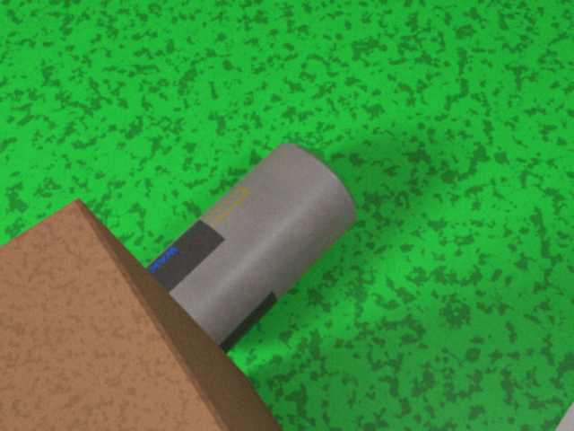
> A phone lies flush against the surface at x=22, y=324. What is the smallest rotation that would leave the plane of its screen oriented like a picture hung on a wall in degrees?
90 degrees
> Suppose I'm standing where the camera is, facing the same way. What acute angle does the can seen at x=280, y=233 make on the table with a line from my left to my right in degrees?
46 degrees
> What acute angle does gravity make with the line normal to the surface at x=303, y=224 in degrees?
38 degrees
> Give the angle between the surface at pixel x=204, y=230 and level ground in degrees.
29 degrees
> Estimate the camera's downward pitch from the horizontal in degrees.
67 degrees
